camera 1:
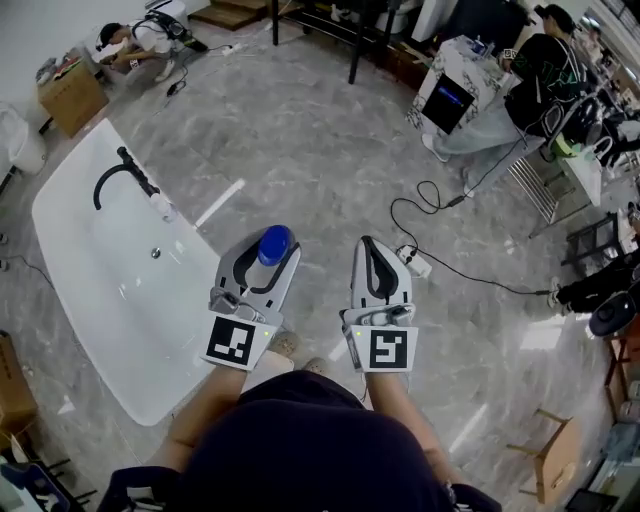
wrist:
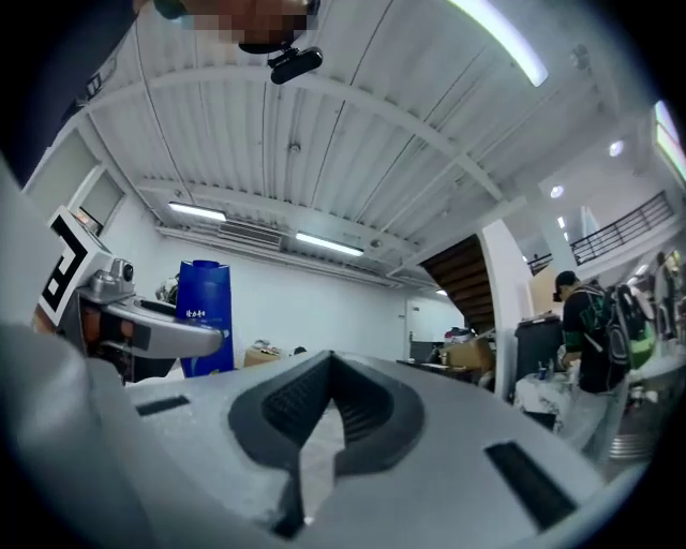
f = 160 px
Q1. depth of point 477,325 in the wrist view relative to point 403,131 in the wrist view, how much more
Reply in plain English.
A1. About 182 centimetres further away.

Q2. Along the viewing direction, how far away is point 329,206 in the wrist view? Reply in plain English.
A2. That's 230 centimetres.

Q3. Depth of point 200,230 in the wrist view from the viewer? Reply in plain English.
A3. Roughly 283 centimetres from the viewpoint.

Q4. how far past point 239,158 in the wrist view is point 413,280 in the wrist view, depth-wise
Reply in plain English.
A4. About 213 centimetres.

